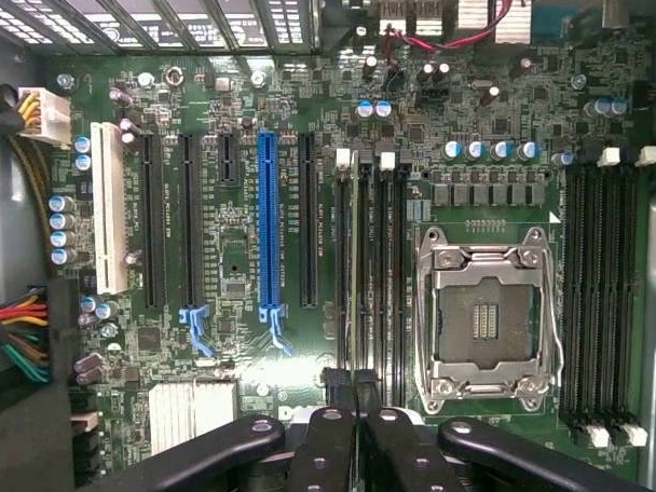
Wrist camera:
depth of pixel <547, 164>
(Unit: centimeters) About 22.8 cm
depth of pixel <227, 162>
(Unit: centimeters) About 21.8 cm
depth of pixel <57, 401>
(Unit: centimeters) About 20.0 cm
depth of pixel <341, 462>
(Unit: centimeters) About 8.5 cm
depth of pixel <311, 230>
(Unit: centimeters) About 22.3 cm
depth of pixel <127, 151>
(Unit: centimeters) About 22.5 cm
